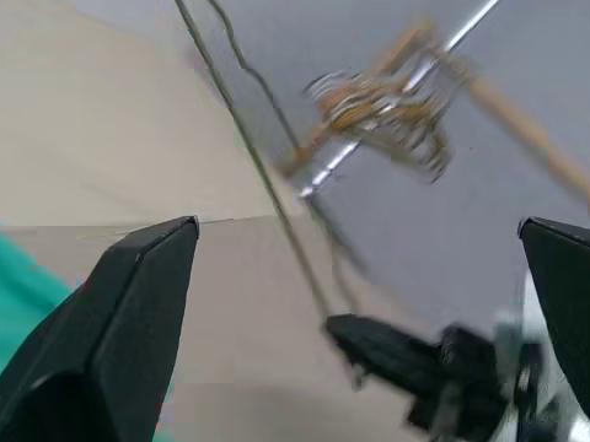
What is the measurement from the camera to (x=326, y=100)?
68.4 centimetres

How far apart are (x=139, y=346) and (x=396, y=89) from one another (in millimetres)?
720

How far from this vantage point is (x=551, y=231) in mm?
95

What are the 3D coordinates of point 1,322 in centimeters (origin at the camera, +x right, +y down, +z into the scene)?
(-14.8, 5.1, 24.8)

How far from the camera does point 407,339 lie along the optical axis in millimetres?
275

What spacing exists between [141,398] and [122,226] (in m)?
0.334

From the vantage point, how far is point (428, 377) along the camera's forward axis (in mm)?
255

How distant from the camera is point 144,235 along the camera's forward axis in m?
0.089

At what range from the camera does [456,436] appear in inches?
9.57

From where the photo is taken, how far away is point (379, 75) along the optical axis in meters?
0.775

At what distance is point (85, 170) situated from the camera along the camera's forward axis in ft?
1.340

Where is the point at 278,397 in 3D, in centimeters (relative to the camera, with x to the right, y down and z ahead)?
(-1.2, 13.0, 36.0)

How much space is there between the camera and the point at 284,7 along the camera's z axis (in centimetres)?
84.8

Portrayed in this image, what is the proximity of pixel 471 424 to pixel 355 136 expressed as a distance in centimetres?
50.8

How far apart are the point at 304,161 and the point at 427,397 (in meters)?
0.606

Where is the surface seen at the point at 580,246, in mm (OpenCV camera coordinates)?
(51, 5, 84)
